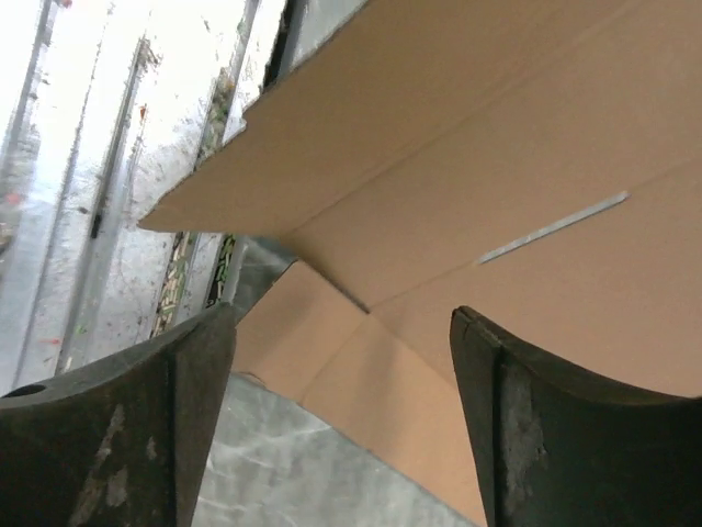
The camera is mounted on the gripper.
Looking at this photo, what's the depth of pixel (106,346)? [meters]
0.169
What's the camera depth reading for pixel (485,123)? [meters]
0.138
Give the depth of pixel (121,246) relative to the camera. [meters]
0.166
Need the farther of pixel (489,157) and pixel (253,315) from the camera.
pixel (253,315)
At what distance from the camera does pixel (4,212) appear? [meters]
0.147
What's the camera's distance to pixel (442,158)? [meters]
0.149
